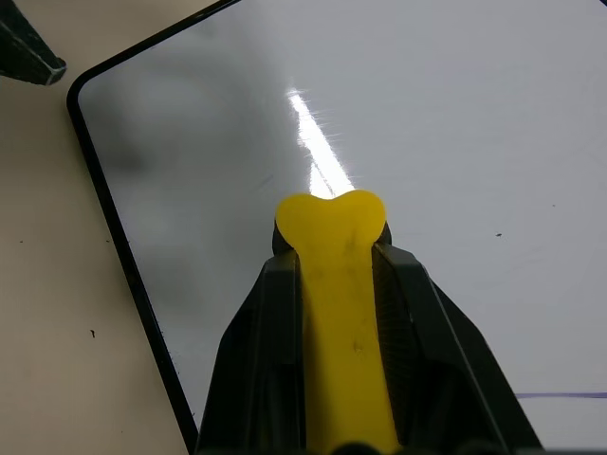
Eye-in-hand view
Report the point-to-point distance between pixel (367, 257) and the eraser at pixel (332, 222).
1.3 cm.
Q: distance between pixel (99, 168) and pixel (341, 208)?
9.8 cm.
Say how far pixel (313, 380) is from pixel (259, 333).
2.7 cm.
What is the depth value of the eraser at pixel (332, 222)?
10.1 cm.
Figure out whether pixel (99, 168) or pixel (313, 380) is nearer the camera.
Pixel (313, 380).
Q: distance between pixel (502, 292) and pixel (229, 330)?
9.5 cm.
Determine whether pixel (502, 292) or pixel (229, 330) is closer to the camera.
Pixel (229, 330).
